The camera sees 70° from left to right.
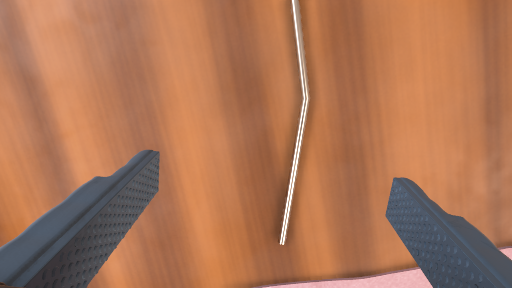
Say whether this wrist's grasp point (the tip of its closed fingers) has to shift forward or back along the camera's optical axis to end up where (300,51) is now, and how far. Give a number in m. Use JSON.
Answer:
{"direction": "forward", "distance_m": 0.031}

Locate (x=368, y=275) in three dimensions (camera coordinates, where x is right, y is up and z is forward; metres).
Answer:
(0.087, -0.102, 0.286)

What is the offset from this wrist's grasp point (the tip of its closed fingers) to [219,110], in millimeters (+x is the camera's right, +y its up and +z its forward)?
(-35, 46, 49)

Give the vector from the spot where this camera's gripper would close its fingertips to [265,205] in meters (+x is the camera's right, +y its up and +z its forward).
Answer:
(-0.003, -0.023, 0.067)

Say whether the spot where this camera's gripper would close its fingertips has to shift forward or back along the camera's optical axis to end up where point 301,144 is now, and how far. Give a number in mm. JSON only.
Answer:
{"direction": "forward", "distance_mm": 48}

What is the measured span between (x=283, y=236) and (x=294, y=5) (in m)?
0.161

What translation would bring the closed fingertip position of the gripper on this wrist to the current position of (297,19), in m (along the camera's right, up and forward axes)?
(0.016, 0.101, 0.026)

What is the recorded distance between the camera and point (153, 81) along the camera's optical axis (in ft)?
0.828

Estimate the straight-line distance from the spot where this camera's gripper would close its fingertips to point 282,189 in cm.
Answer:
6.5

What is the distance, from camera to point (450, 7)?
0.763ft

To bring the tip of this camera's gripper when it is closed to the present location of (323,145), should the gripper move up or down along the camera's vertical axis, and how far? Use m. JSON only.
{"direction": "up", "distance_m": 0.021}

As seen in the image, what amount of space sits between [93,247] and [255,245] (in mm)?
169

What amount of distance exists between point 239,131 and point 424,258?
14.4 cm

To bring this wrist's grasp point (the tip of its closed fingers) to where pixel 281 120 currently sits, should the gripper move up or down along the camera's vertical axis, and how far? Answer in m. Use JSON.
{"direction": "up", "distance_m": 0.039}

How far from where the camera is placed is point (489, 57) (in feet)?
0.787

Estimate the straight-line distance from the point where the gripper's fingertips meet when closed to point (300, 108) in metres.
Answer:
0.066

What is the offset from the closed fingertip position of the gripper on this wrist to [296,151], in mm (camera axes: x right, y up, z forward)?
(18, 17, 49)

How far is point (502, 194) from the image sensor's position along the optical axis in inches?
10.41

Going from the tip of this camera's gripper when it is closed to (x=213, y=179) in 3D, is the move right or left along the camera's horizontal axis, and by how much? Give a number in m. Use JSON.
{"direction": "left", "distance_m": 0.041}

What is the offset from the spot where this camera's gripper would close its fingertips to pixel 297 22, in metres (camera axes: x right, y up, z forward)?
(0.016, 0.099, 0.026)
